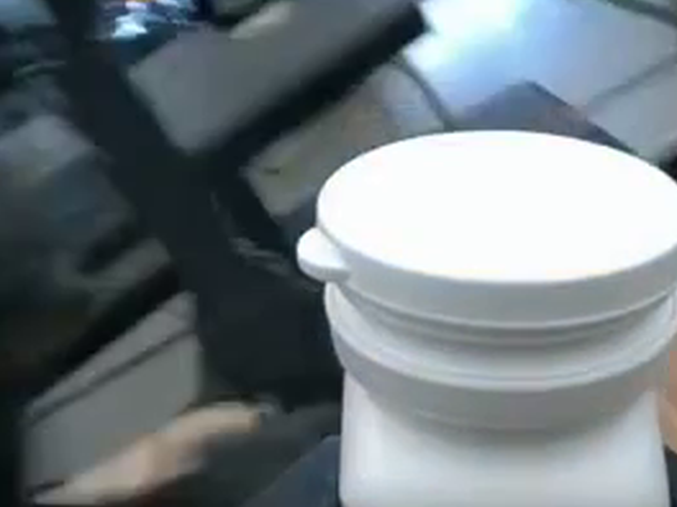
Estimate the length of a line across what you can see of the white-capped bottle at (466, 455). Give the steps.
Real span ≈ 3.3 cm
Opposite edges: (342, 455), (662, 455)
Span in the image = 662 − 342 = 320 px
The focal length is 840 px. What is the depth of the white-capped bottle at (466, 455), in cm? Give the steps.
Distance from the camera = focal length × real span ÷ span in the image = 840 × 3.3 ÷ 320 = 8.7 cm
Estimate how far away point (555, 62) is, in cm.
266.7
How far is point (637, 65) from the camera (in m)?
2.429
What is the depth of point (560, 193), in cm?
8.7
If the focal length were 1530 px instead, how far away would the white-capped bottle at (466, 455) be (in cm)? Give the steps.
Distance from the camera = focal length × real span ÷ span in the image = 1530 × 3.3 ÷ 320 = 15.8 cm
